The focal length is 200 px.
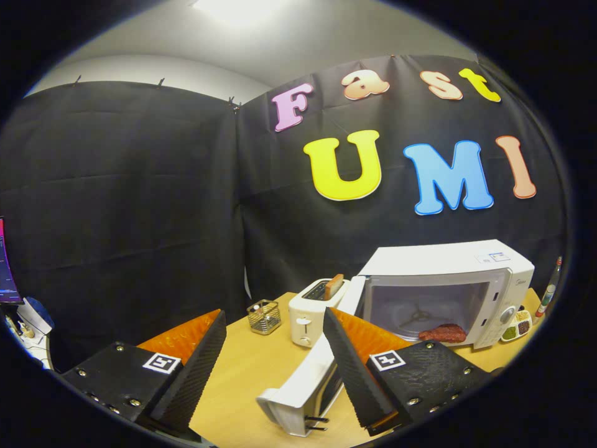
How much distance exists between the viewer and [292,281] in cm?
90.5

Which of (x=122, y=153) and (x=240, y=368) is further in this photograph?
(x=122, y=153)

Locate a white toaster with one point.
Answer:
(306,314)

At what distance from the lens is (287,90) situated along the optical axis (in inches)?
35.82

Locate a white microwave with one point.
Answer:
[450,261]

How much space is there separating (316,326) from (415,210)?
0.560 m

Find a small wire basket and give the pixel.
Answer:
(264,317)

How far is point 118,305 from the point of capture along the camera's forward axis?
48.1cm

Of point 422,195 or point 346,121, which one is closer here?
point 422,195

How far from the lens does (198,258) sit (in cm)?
80.2

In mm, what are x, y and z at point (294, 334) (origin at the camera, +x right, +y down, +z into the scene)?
(-3, 322, 449)

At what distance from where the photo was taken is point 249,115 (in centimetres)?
102.9

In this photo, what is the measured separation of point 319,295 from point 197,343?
0.428m

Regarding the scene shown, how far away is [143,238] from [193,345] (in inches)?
30.14

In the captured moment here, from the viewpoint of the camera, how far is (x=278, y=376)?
1.101 ft

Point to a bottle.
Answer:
(550, 289)

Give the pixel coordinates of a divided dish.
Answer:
(518, 325)

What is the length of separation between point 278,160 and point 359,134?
1.313 ft

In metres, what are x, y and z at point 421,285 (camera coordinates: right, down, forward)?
(0.229, 0.123, 0.307)

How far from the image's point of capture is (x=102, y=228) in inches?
18.94

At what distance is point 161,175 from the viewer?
69.6 cm

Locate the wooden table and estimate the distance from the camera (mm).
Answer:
(245, 367), 370 mm

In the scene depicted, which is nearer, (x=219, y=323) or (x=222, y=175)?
(x=219, y=323)
